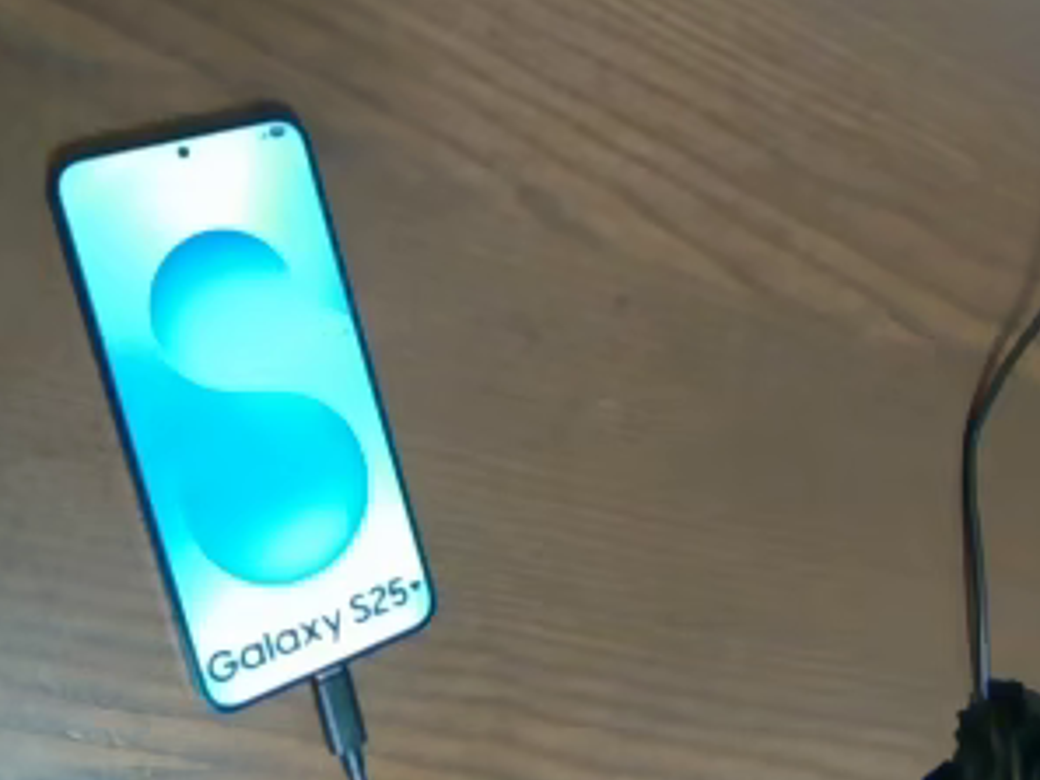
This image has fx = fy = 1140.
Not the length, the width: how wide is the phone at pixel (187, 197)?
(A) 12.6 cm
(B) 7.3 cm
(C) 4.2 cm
(B) 7.3 cm
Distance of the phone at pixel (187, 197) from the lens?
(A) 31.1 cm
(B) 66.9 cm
(A) 31.1 cm
